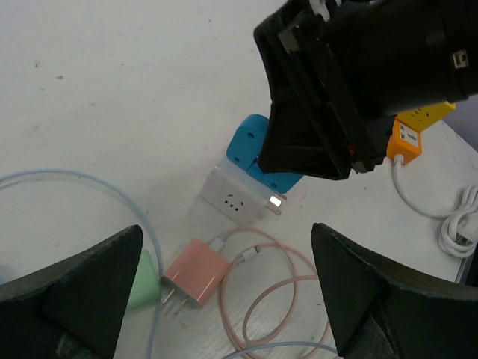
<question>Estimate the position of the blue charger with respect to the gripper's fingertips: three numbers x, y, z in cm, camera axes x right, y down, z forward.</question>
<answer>(0.9, -5.2, 9.1)</answer>
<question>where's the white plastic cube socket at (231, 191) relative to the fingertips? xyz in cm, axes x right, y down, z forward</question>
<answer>(-0.3, -1.6, 11.7)</answer>
